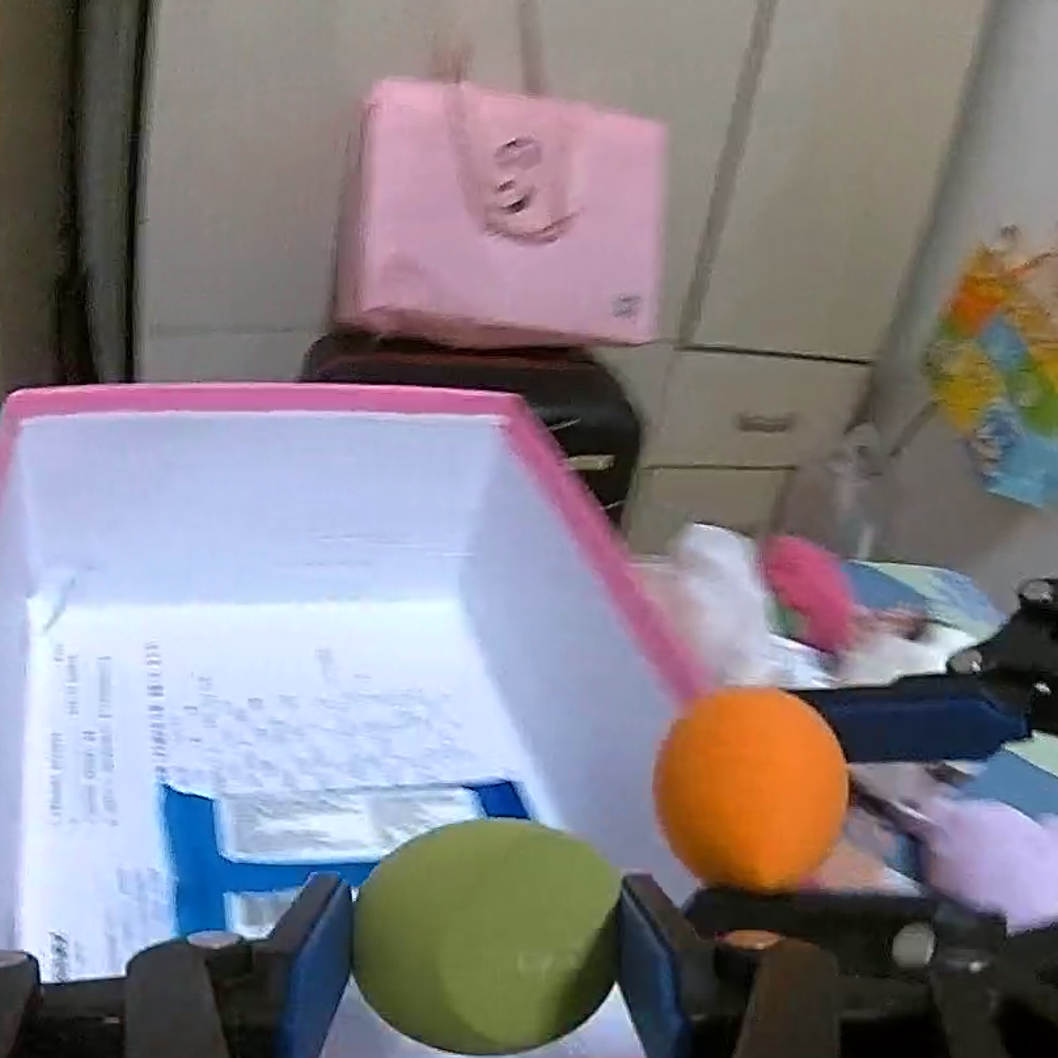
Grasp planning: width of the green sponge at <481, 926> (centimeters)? My estimate is 3.8 cm.
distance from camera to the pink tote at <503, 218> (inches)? Roughly 35.2 in.
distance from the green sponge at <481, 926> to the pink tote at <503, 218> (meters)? 0.901 m or so.
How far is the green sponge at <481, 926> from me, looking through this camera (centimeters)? It's 13.2 cm away.
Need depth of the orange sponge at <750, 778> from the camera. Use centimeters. I'd estimate 17.8 cm.
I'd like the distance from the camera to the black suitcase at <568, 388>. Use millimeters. It's 977 mm away.
